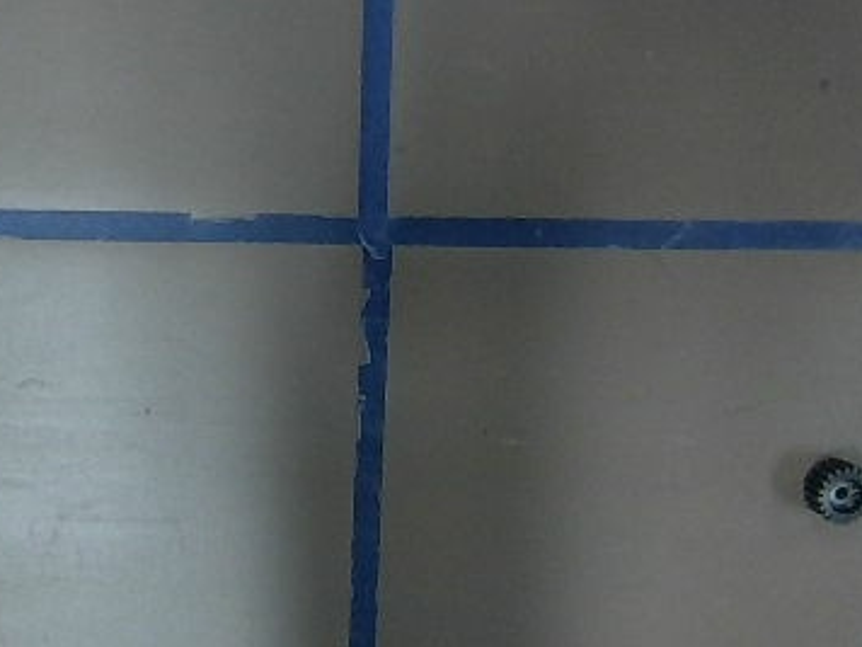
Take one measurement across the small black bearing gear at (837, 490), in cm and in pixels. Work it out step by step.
Actual size ≈ 2.1 cm
Edge pixels: (825, 516), (851, 464)
Size in the image = sqrt((851 - 825)^2 + (516 - 464)^2) = 58 px
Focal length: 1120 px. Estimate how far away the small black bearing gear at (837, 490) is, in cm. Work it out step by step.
Distance from the camera = focal length * actual size / size in the image = 1120 * 2.1 / 58 = 40.6 cm
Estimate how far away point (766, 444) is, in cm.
40.4
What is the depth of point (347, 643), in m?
0.417
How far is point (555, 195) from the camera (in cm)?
38.5
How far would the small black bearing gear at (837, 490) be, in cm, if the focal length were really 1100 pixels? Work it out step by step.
Distance from the camera = focal length * actual size / size in the image = 1100 * 2.1 / 58 = 39.8 cm
